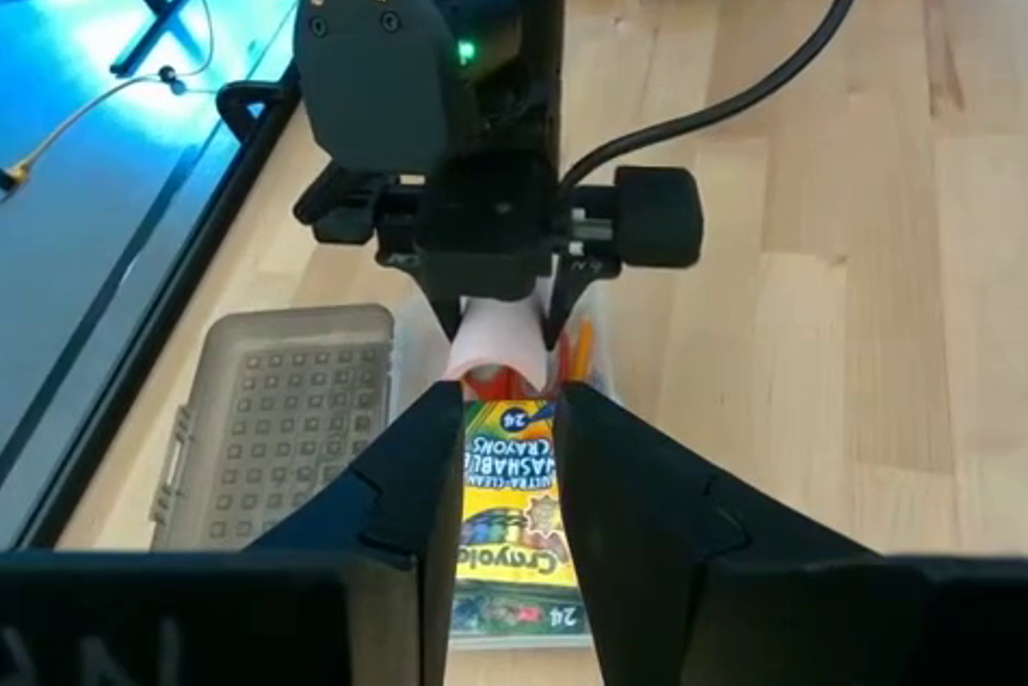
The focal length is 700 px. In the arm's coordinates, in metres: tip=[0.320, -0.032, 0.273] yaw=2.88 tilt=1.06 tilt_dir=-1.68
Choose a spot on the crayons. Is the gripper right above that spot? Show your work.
Crayons: pixel (516, 520)
Spot straight below the gripper: below the picture
Error right in the picture: about -0.038 m
Error up in the picture: about 0.080 m
Picture right, in the arm's axes = (cos(yaw), sin(yaw)) = (cos(2.88), sin(2.88)) = (-0.966, 0.259)
Picture up, in the arm's axes = (-sin(yaw), cos(yaw)) = (-0.259, -0.966)
Move = error right * picture right + error up * picture up = -0.038 * (-0.966, 0.259) + 0.080 * (-0.259, -0.966) = (0.016, -0.087) m
Goal = tip + move = (0.320, -0.032) + (0.016, -0.087) = (0.336, -0.119) m
Length of the move = sqrt(0.016^2 + (-0.087)^2) = 0.088 m
Lined up (within 0.02 m)? 0.088 >= 0.02, so no
